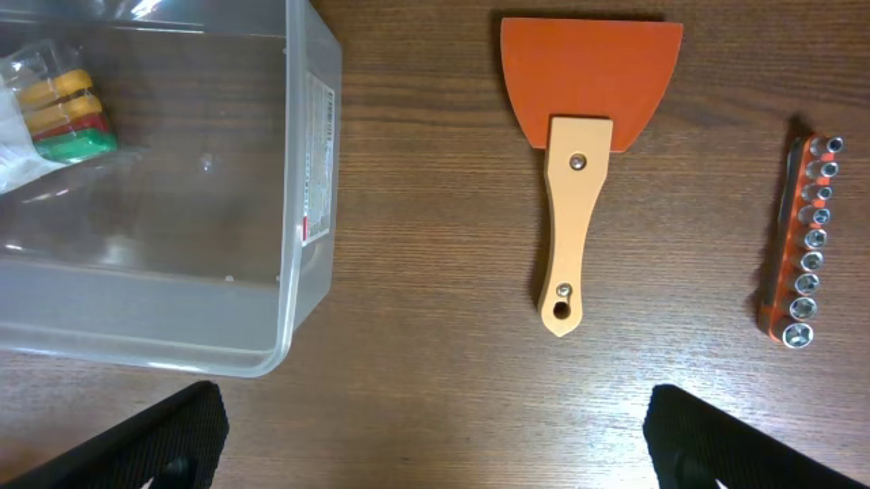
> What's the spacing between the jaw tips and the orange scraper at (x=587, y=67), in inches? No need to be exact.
9 inches.
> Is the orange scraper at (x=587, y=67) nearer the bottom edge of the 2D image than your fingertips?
No.
